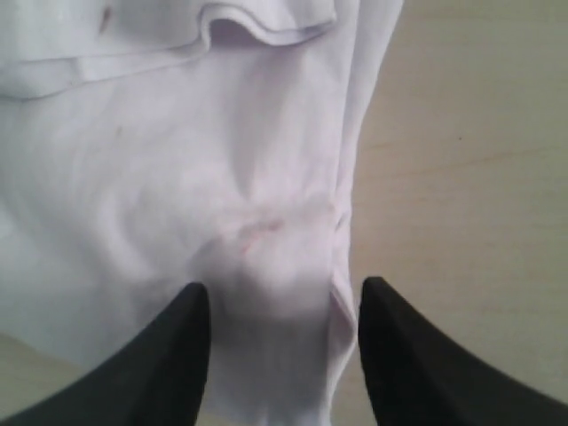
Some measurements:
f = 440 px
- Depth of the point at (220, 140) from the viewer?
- 14.4cm
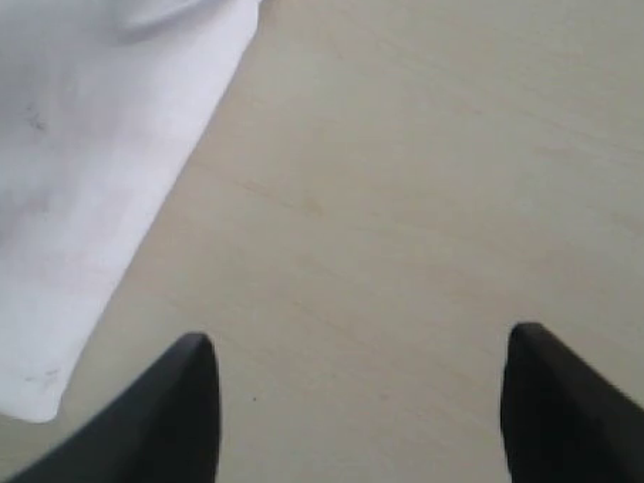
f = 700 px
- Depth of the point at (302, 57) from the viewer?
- 26.1cm
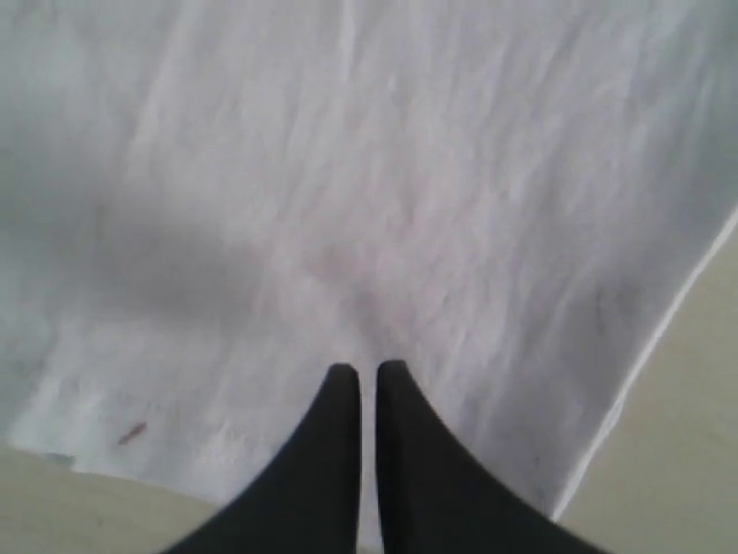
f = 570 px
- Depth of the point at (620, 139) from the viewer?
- 12.7cm
